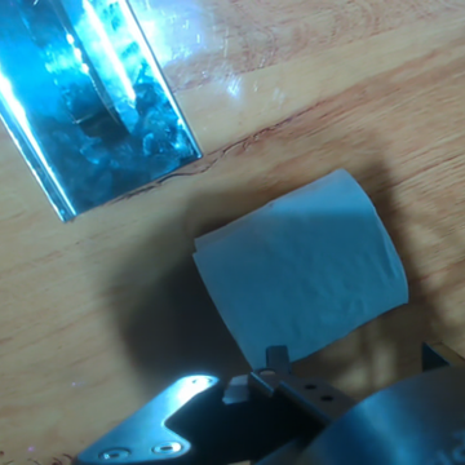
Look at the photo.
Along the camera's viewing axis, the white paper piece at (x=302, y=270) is 13.2 inches out.
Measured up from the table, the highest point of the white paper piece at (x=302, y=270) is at 3.6 inches.
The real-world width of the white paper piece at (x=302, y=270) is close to 4.2 inches.
